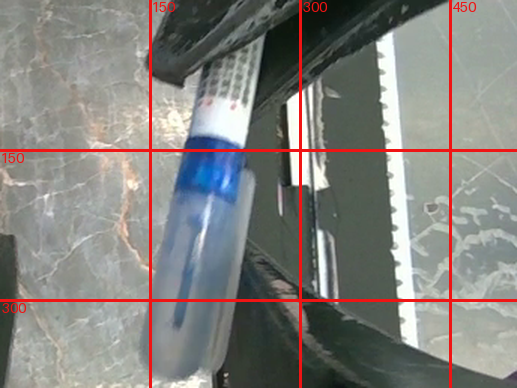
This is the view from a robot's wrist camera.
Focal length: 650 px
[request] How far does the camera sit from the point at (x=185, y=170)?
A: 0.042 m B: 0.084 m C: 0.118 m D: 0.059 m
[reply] C
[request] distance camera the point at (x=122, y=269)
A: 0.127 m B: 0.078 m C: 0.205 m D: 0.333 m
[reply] D
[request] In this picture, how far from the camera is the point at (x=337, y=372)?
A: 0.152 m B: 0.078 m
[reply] B
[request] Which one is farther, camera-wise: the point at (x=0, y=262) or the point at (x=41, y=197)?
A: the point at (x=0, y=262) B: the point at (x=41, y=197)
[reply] B
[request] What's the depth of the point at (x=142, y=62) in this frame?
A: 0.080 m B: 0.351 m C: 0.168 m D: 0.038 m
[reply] B
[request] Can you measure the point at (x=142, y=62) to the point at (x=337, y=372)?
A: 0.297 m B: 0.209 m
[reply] A
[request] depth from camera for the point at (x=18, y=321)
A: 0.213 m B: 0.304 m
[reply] B
